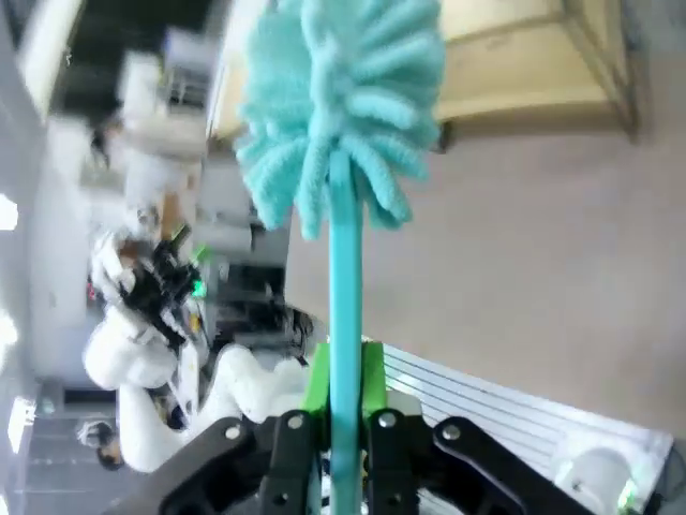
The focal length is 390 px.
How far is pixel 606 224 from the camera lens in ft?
1.629

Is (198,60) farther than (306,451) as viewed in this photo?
Yes

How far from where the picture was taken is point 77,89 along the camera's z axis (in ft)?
14.304

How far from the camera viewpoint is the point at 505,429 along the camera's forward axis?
2.484 ft

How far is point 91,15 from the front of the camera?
4076 millimetres

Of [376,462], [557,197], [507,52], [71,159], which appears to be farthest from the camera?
[71,159]

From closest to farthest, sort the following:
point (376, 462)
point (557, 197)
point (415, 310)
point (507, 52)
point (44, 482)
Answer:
point (376, 462), point (507, 52), point (557, 197), point (415, 310), point (44, 482)

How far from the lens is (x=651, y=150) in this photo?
428 mm

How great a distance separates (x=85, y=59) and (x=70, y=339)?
4.283m

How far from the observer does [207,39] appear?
476.9 centimetres

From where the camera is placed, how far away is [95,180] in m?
4.873

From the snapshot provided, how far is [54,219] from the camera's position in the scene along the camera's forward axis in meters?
4.573

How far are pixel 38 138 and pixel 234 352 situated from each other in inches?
208.62

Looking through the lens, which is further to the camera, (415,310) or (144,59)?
(144,59)

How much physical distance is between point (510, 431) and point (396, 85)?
2.754ft

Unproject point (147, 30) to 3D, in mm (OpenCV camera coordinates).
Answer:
(-3014, -3615, 4671)

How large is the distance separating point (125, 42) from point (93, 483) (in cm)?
603.6

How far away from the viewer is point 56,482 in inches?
117.48

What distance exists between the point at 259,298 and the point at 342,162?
8.420 feet

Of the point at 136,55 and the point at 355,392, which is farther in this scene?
the point at 136,55

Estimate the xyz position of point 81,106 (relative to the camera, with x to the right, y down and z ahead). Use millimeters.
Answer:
(-3859, -2341, 4481)

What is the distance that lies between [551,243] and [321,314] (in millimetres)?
677

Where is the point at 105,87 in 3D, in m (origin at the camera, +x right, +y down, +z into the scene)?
(-3.552, -2.658, 4.614)
